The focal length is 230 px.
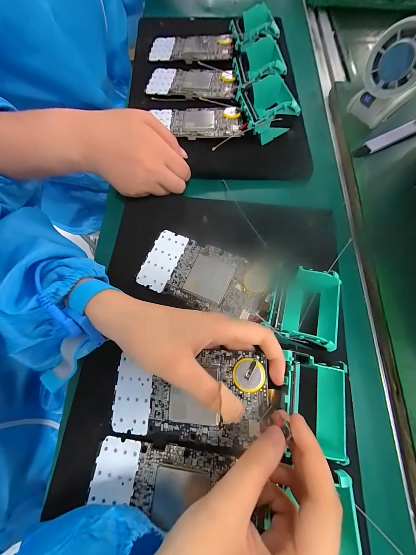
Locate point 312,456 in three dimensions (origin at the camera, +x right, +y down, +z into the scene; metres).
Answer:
(0.057, 0.097, 0.124)

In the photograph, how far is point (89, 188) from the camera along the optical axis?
43.7cm

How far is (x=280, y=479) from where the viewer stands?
0.471 ft

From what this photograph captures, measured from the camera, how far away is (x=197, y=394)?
0.147m

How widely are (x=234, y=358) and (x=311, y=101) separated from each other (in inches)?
15.38

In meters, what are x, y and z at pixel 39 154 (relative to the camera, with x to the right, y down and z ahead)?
(-0.181, -0.132, 0.244)

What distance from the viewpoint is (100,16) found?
0.329 metres

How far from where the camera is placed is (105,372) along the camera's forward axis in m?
0.264

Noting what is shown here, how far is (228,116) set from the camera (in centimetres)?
31.0

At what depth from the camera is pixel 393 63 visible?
0.809ft

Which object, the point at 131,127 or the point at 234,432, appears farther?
the point at 131,127

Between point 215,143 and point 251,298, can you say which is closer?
point 251,298

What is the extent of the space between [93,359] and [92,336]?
107 millimetres

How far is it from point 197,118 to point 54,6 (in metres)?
0.194

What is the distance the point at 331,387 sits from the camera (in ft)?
0.663

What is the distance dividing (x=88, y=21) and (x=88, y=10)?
12 mm

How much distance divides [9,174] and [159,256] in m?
0.195

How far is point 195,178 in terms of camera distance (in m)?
0.299

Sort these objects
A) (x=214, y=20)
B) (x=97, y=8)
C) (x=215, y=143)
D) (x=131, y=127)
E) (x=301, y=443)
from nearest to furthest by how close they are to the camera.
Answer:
1. (x=301, y=443)
2. (x=131, y=127)
3. (x=215, y=143)
4. (x=97, y=8)
5. (x=214, y=20)

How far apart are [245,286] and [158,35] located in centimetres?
47.1

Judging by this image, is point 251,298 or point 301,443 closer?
point 301,443

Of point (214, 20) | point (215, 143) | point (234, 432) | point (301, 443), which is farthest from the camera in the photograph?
point (214, 20)

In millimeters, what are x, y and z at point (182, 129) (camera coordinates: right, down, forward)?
(-33, -191, 294)
